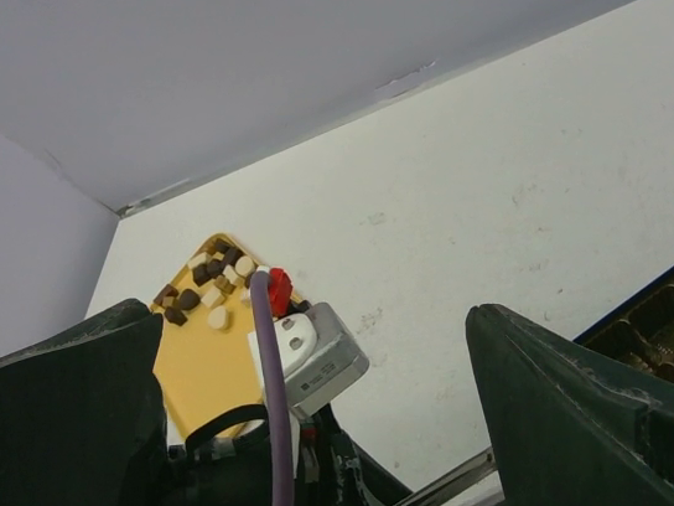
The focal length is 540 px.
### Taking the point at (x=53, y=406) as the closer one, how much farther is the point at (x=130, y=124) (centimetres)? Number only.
82.8

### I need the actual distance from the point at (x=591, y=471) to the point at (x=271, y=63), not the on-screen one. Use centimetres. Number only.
79.2

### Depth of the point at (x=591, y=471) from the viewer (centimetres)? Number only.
8.6

